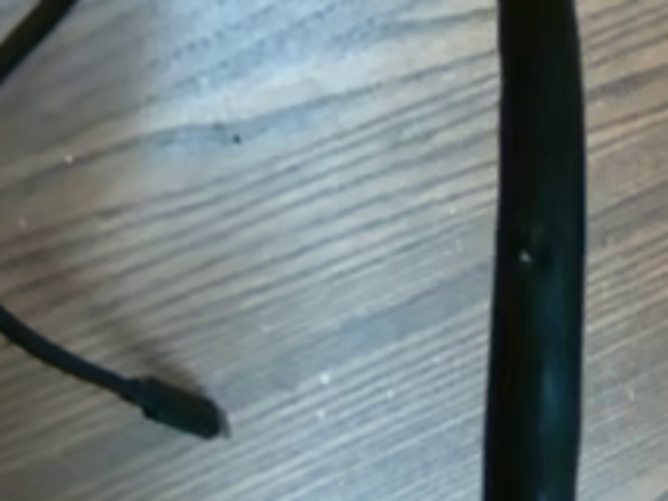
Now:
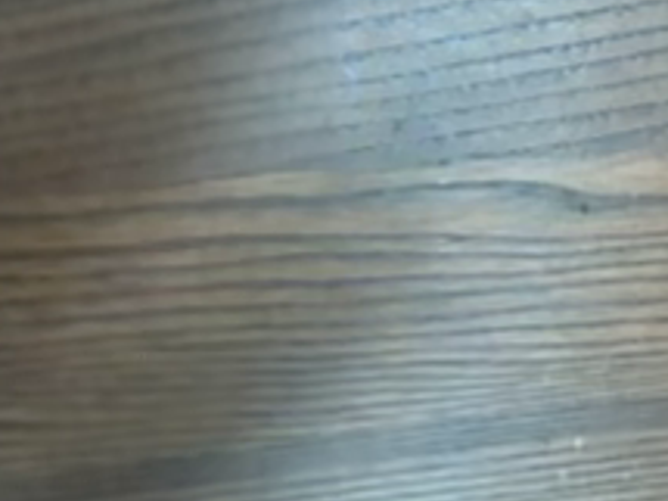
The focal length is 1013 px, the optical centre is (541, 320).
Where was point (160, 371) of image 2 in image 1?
out of view
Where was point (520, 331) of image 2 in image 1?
[218, 286]
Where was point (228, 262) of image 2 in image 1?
out of view
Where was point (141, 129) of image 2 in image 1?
out of view
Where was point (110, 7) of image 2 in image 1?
out of view
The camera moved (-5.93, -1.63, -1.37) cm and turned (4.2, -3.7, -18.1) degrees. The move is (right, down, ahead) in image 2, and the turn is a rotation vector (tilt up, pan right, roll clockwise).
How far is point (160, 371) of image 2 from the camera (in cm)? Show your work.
In image 1: out of view, so can't triangulate
Depth by eye ≈ 26.7 cm
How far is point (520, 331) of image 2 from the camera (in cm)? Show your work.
In image 1: (218, 286)
Lens distortion: small
Without the rotation = (218, 286) rotated by (-4.2, 3.7, 18.1) degrees = (303, 272)
Parallax in x = 303 - 520 = -217 px
Pixels from centre = 303 - 541 = -238 px
Depth = (focal length * move right - pixels from centre * move ahead) / parallax = (1013 * (-5.93) - (-238) * (-1.37)) / (-217) = (-6007.09 - 326.06) / (-217) = -6333.15 / (-217) = 29.2 cm
